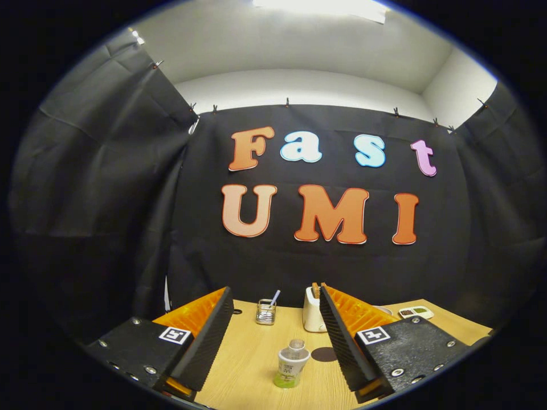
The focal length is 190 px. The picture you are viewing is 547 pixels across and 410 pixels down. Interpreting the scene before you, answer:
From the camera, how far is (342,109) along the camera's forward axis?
105.5 centimetres

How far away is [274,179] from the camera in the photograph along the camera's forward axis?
37.46 inches

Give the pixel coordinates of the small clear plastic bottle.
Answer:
(292,364)

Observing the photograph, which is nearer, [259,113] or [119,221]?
[119,221]

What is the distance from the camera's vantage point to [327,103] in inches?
44.52

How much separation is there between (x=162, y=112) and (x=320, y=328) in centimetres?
140.6

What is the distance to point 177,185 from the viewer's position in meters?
1.016

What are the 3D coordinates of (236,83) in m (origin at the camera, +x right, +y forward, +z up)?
(-0.439, 1.685, 1.616)

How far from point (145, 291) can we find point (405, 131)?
189.4 cm

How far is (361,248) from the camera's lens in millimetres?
784

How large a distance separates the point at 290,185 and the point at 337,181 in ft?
0.777

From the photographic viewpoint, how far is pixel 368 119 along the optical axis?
3.275 feet

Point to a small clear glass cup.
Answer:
[265, 312]

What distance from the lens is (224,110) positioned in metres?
1.216

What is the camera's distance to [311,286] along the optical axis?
777 millimetres

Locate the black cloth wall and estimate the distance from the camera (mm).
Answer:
[308,267], 800 mm

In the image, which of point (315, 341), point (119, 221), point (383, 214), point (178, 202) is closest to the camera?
point (315, 341)

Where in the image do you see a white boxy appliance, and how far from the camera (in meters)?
[312,316], 0.509 meters

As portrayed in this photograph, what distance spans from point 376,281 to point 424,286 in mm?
339

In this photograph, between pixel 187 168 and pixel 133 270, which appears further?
pixel 187 168

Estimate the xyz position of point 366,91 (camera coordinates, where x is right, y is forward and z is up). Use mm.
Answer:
(960, 1427, 1382)

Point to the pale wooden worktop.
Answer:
[245,364]

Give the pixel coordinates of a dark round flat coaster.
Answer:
(323, 355)
